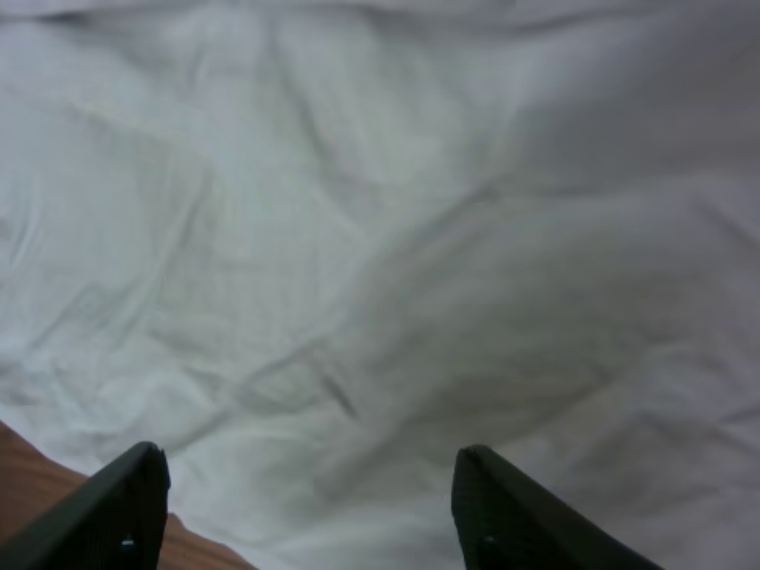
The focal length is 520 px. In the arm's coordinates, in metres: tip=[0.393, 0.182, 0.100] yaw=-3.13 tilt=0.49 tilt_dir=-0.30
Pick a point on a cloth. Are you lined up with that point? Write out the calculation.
Cloth: pixel (315, 239)
Spot straight below the gripper: (445, 305)
Gap right in the image ≈ -0.054 m
Gap up in the image ≈ 0.020 m
Image right, in the arm's axes = (cos(yaw), sin(yaw)) = (cos(-3.13), sin(-3.13)) = (-1.000, -0.012)
Image up, in the arm's axes = (-sin(yaw), cos(yaw)) = (0.012, -1.000)
Move = gap right × image right + gap up × image up = -0.054 × (-1.000, -0.012) + 0.020 × (0.012, -1.000) = (0.054, -0.019) m
Target = tip + move = (0.393, 0.182) + (0.054, -0.019) = (0.447, 0.163) m
Distance to move = √(0.054² + (-0.019)²) = 0.057 m
Lined up (within 0.02 m)? 0.057 ≥ 0.02, so no
